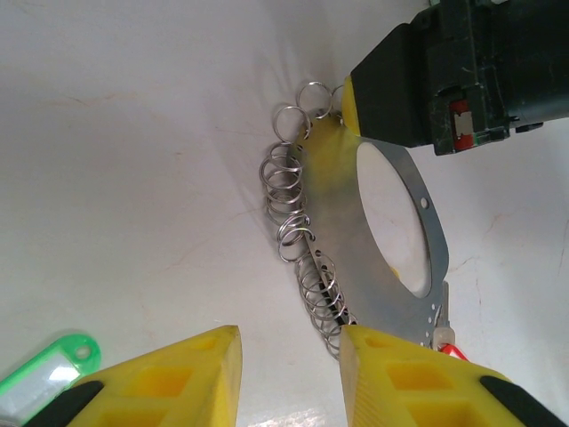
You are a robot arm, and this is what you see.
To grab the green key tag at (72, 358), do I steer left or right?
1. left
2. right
1.
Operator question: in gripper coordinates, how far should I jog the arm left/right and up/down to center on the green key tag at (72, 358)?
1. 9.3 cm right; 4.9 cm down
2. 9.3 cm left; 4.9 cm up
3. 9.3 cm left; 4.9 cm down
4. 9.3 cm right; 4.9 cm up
3.
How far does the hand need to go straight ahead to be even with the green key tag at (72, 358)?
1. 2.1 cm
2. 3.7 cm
2.
